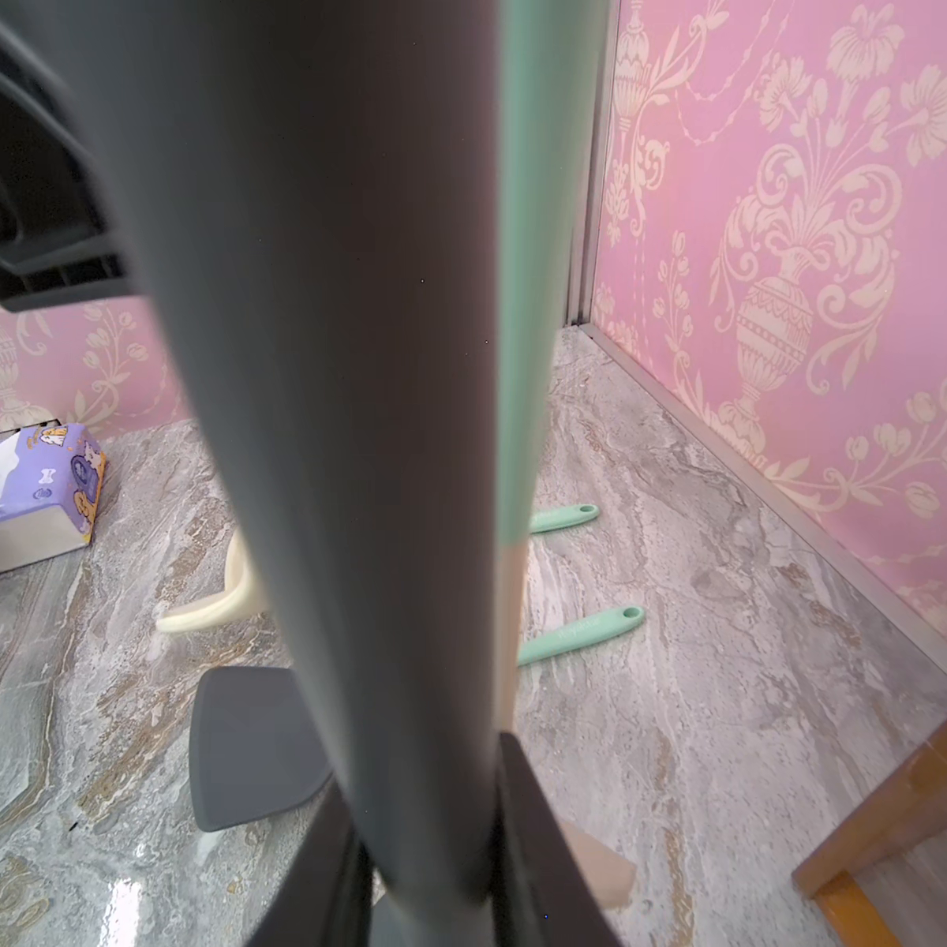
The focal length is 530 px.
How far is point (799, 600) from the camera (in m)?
0.398
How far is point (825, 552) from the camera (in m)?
0.433
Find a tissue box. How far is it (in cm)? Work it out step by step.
Location: (44, 468)
Opposite edges: (6, 439), (43, 558)
Size in pixels = sqrt((43 - 6)^2 + (558 - 439)^2) = 125 px
Real size ≈ 12.1 cm
Distance from the camera = focal length * real size / size in pixels = 530 * 12.1 / 125 = 51.3 cm
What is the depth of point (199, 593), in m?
0.459
